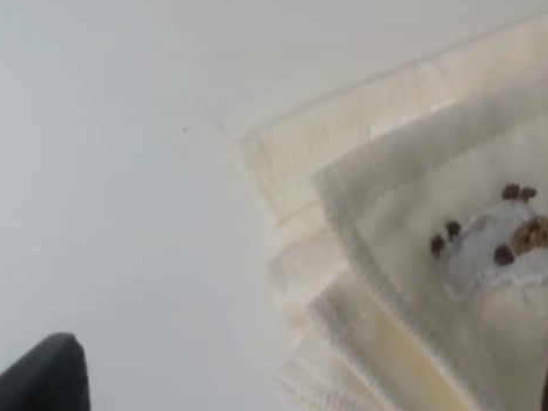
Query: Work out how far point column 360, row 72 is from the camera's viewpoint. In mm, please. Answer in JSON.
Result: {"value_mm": 214}
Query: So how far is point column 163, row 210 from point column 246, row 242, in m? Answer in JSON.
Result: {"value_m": 0.028}
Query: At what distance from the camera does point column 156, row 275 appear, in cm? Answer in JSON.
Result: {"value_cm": 23.1}
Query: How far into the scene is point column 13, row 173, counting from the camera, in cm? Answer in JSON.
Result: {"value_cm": 22.2}
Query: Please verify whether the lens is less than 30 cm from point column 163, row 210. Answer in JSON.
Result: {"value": true}
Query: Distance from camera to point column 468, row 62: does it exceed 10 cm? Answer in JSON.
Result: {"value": true}
